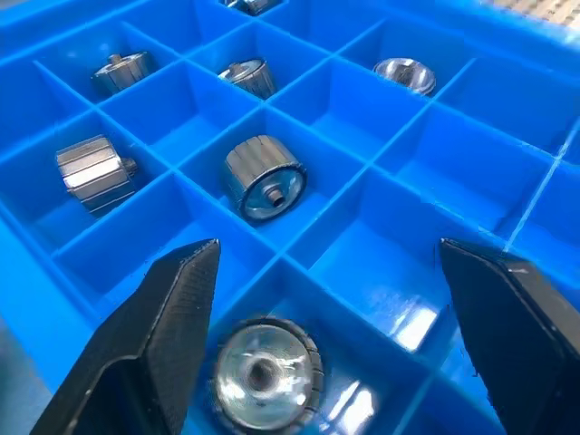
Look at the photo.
In this image, the depth of the roller at (264,376) is roughly 11.0cm.
Judging by eye, point (305,129) is 15.3cm from the camera.
Relative to the camera, point (31,400) sits at a depth of 12.8cm.
The camera is separated from point (178,94) by 18.8cm.
The camera sees point (508,391) at a depth of 6.9cm.
Measured from the camera, point (474,82) is 18.6cm away.
